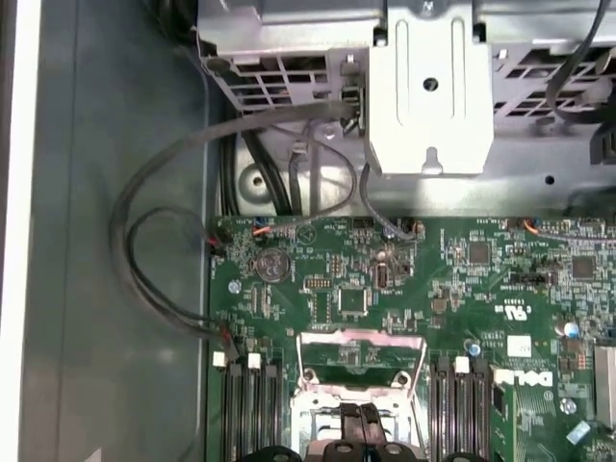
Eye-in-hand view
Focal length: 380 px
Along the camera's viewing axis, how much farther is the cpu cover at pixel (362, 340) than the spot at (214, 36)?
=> Estimated 64 mm.
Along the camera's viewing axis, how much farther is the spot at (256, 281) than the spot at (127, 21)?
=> Estimated 84 mm.
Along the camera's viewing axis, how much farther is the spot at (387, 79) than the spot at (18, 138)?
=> Estimated 60 mm.
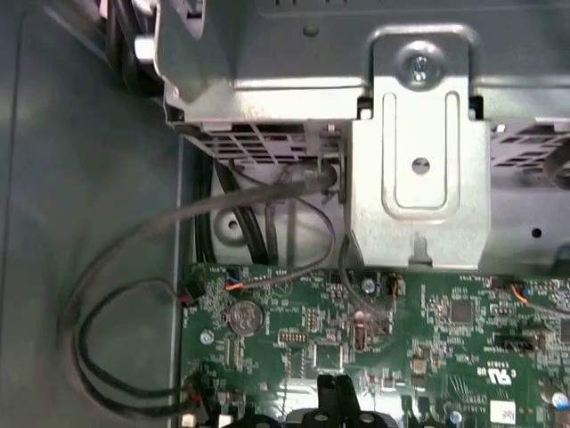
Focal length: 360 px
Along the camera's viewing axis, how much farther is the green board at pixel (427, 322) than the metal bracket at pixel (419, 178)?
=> Estimated 75 mm.
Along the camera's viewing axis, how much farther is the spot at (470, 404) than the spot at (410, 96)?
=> Estimated 68 mm.
